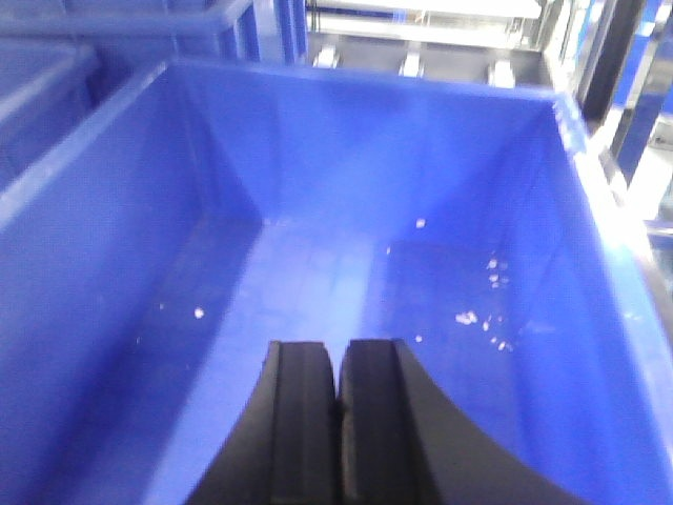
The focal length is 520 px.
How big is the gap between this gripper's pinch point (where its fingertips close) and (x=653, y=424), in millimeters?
164

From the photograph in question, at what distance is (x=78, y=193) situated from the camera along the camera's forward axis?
0.346 metres

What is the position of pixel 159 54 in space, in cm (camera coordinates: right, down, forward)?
(-15.9, -16.2, 47.2)

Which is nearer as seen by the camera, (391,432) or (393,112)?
(391,432)

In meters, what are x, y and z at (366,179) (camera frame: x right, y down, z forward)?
(0.028, -0.053, 0.498)

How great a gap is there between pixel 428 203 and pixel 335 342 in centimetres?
16.4

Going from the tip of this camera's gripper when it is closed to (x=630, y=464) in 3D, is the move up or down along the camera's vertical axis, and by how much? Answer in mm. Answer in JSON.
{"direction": "down", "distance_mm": 69}

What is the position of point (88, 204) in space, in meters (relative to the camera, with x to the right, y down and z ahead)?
(-0.169, -0.020, 0.358)

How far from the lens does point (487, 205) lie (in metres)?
0.493

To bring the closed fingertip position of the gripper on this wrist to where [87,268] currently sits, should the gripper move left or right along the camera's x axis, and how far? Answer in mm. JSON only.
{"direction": "left", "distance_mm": 172}

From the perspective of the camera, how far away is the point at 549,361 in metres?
0.350

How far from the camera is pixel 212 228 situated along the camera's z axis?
1.759 ft

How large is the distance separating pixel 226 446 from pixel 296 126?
1.311ft

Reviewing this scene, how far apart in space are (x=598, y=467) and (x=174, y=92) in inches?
16.39

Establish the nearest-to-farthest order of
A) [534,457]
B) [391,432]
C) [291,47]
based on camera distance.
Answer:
[391,432], [534,457], [291,47]

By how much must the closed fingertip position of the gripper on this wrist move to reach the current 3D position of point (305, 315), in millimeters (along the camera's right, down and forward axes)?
(-28, 40, 336)

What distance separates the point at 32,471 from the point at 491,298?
0.372 meters

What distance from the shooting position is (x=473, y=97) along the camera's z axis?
43.5 cm

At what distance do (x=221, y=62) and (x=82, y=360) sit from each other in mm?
265

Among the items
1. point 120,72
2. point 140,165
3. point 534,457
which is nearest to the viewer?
point 534,457

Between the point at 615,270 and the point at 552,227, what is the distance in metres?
0.101

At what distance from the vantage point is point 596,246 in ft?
0.960

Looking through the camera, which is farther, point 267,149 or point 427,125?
point 267,149

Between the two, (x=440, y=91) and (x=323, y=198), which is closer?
(x=440, y=91)

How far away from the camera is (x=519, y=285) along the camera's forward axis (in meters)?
0.442

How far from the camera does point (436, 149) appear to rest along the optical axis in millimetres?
468

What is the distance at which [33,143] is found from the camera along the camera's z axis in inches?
16.19
